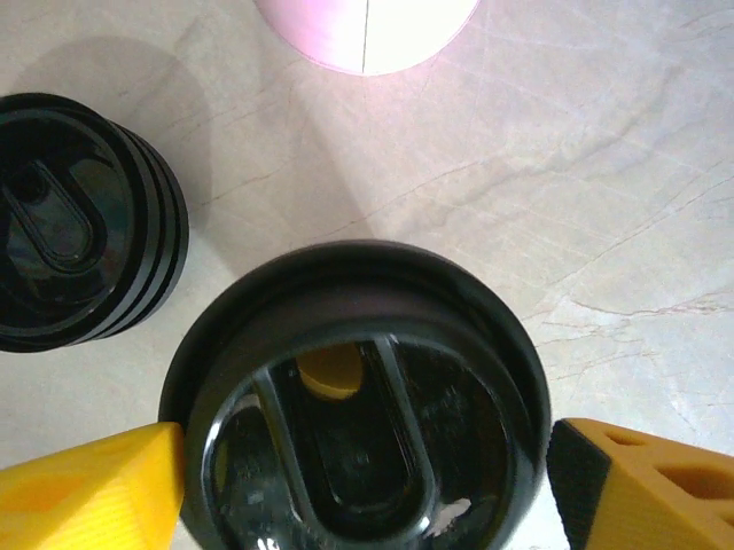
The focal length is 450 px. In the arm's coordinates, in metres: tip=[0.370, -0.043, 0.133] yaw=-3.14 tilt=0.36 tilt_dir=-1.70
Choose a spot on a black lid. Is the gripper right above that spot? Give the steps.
Black lid: pixel (356, 401)
Where the gripper would land: (368, 444)
Offset right in the picture ≈ -0.002 m
Offset up in the picture ≈ 0.009 m
Picture right, in the arm's axes = (cos(yaw), sin(yaw)) = (cos(-3.14), sin(-3.14)) = (-1.000, -0.002)
Picture up, in the arm's axes = (-sin(yaw), cos(yaw)) = (0.002, -1.000)
Move = offset right × picture right + offset up × picture up = -0.002 × (-1.000, -0.002) + 0.009 × (0.002, -1.000) = (0.002, -0.009) m
Goal = tip + move = (0.370, -0.043) + (0.002, -0.009) = (0.372, -0.052) m
Length of the move = √(0.002² + (-0.009)²) = 0.009 m
Lined up (within 0.02 m)? 0.009 < 0.02, so yes
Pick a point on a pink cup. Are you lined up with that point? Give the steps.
Pink cup: pixel (367, 29)
Where the gripper would land: (368, 444)
Offset right in the picture ≈ 0.005 m
Offset up in the picture ≈ 0.111 m
Picture right, in the arm's axes = (cos(yaw), sin(yaw)) = (cos(-3.14), sin(-3.14)) = (-1.000, -0.002)
Picture up, in the arm's axes = (-sin(yaw), cos(yaw)) = (0.002, -1.000)
Move = offset right × picture right + offset up × picture up = 0.005 × (-1.000, -0.002) + 0.111 × (0.002, -1.000) = (-0.005, -0.111) m
Goal = tip + move = (0.370, -0.043) + (-0.005, -0.111) = (0.365, -0.154) m
Length of the move = √((-0.005)² + (-0.111)²) = 0.111 m
Lined up (within 0.02 m)? 0.111 ≥ 0.02, so no
